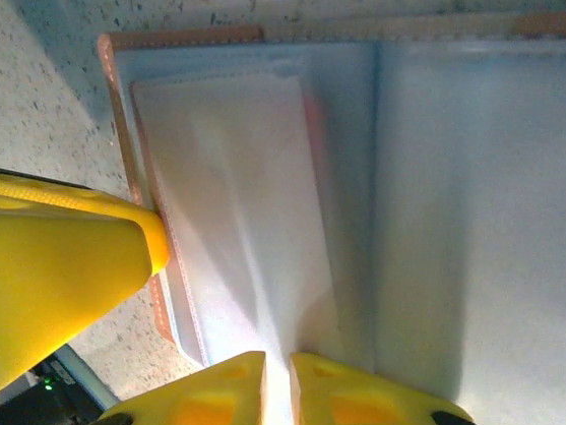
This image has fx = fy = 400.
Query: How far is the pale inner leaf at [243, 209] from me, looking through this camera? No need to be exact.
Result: around 4 inches
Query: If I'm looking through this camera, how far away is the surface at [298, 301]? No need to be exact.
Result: around 3 inches
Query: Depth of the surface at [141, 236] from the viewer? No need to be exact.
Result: around 4 inches
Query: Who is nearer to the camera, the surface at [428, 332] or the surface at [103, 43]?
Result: the surface at [428, 332]
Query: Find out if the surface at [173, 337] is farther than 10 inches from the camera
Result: no
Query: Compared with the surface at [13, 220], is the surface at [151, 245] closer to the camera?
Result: no
